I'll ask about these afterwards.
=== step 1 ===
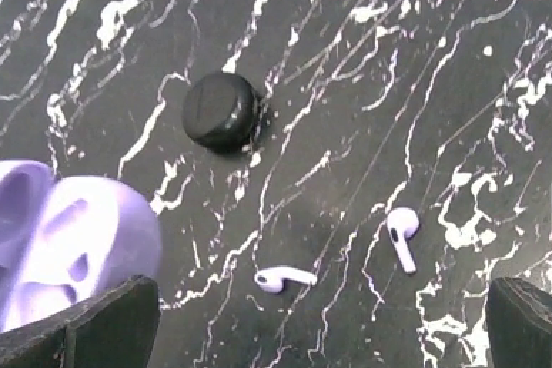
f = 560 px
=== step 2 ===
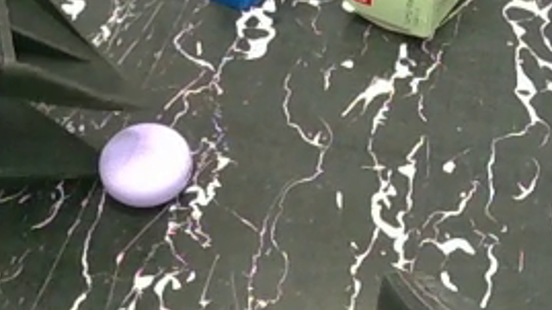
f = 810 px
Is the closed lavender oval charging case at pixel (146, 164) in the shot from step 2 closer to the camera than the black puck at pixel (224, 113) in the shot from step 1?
No.
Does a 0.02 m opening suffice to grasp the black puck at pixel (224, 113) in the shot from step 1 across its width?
No.
